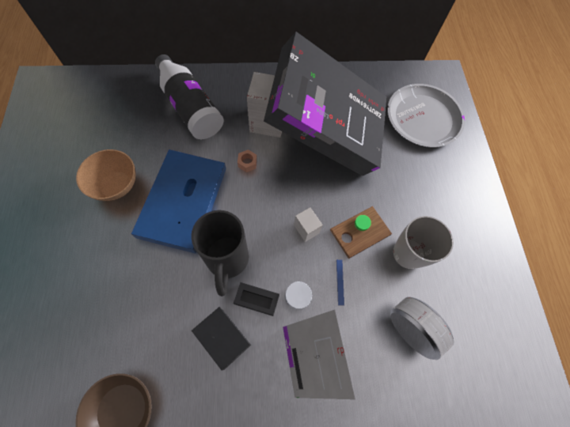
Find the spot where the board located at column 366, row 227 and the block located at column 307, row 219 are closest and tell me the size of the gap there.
About 19 millimeters
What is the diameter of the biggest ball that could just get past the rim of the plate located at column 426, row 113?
About 139 millimeters
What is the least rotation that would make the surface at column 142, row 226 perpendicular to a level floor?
About 90°
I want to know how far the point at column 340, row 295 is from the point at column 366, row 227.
About 118 millimeters
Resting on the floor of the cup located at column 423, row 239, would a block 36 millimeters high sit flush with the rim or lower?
Yes
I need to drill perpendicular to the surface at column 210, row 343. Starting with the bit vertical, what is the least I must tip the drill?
About 0°
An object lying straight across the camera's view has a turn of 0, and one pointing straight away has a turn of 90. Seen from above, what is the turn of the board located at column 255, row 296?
About 16°
